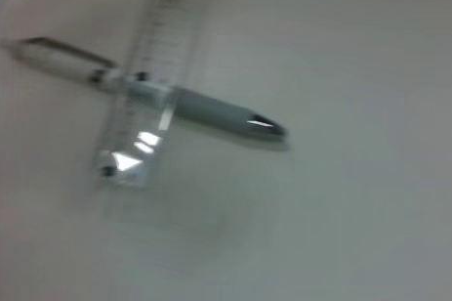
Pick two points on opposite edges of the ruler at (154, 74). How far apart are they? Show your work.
Actual size ≈ 2.8 cm
Edge pixels: (125, 65), (180, 83)
Apparent size = √((180 − 125)² + (83 − 65)²) = 58 px
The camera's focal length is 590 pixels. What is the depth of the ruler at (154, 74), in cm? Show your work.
Distance = focal length × actual size ÷ apparent size = 590 × 2.8 ÷ 58 = 28.5 cm
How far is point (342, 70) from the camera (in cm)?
27.8
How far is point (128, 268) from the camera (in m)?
0.27
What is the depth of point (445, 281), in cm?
24.8
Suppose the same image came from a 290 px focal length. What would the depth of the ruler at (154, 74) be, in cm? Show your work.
Distance = focal length × actual size ÷ apparent size = 290 × 2.8 ÷ 58 = 14.0 cm
